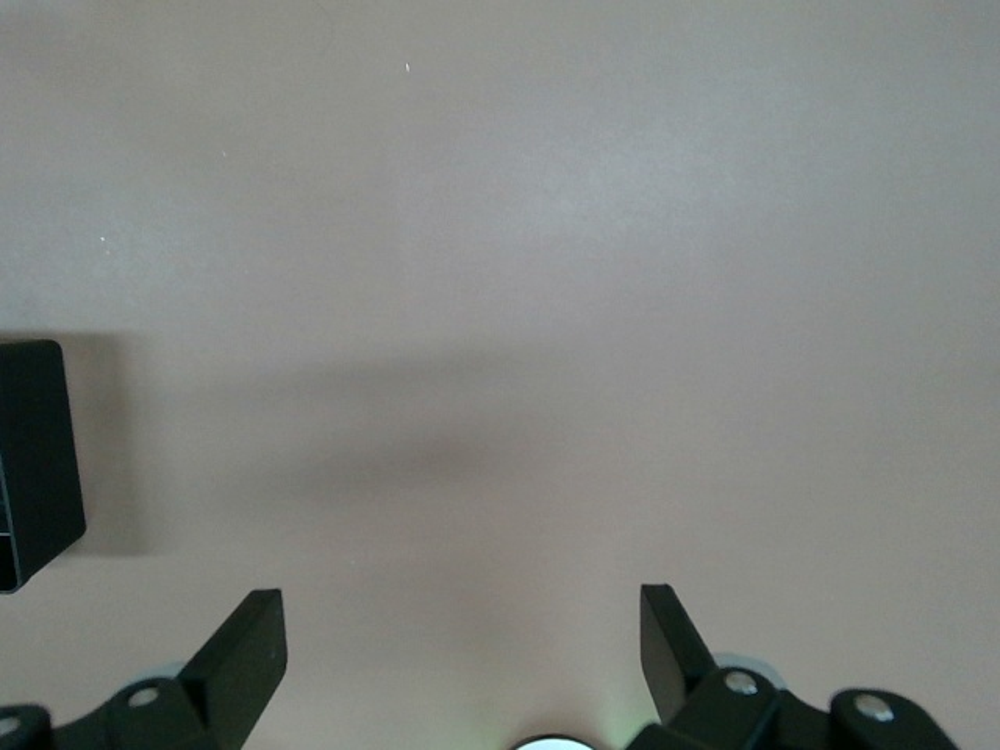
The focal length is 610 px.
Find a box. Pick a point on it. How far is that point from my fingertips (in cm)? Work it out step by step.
Where the fingertips would meet: pixel (464, 597), depth ≈ 16.4 cm
Box: pixel (30, 461), depth ≈ 57.2 cm
Forward = object depth - fingertip depth = 57.2 - 16.4 = 40.8 cm
Right of the fingertips ≈ -44.2 cm
Down from the fingertips ≈ 2.1 cm
Distance = √(forward² + right² + down²) = √(40.8² + (-44.2)² + 2.1²) = 60.2 cm
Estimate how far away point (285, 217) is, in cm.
59.6
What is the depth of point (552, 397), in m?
0.622
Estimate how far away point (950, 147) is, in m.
0.558
